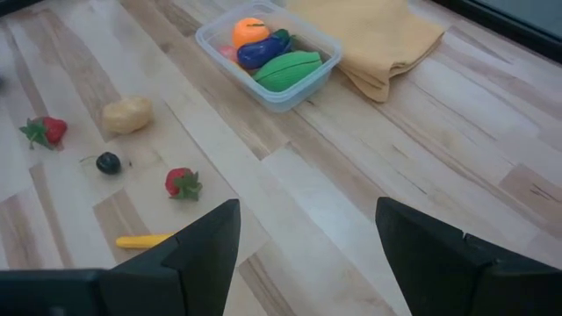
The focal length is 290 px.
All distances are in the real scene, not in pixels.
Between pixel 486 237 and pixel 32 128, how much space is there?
516 millimetres

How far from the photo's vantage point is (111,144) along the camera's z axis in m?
0.354

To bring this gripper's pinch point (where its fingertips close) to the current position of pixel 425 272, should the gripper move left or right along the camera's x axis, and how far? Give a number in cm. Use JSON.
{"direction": "right", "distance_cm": 2.8}

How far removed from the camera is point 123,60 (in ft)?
1.431

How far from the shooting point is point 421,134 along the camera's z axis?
33.9cm

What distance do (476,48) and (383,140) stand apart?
0.734ft

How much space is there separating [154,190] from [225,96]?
0.154 metres

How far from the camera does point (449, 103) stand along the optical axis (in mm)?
362

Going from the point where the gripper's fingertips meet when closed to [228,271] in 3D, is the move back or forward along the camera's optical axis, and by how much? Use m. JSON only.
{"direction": "back", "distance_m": 0.020}

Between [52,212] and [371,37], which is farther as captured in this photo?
[371,37]

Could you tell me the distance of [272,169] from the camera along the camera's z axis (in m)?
0.325

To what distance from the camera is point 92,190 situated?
322 mm

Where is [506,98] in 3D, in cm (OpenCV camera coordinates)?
(28.6, -7.9, 36.1)

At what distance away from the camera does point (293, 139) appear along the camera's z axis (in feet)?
1.131

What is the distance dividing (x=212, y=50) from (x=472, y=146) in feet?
1.090

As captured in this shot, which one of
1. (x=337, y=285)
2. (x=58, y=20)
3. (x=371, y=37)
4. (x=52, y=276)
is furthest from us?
(x=58, y=20)

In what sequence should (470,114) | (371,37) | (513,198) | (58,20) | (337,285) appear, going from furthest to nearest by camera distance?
1. (58,20)
2. (371,37)
3. (470,114)
4. (513,198)
5. (337,285)

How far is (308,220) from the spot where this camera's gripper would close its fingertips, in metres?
0.189

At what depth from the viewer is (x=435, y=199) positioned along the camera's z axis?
297 millimetres

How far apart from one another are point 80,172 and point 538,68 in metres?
0.606

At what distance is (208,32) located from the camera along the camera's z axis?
0.383 m

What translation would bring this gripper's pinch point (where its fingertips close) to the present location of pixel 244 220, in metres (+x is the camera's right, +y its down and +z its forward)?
(-0.049, 0.044, 0.186)

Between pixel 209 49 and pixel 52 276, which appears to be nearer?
pixel 52 276

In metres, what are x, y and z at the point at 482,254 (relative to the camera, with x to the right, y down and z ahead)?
(0.044, 0.021, 0.063)

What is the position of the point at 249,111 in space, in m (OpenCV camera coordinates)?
(-0.042, -0.063, 0.370)

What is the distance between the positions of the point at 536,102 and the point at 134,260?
468 millimetres

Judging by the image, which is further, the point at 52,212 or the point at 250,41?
the point at 250,41
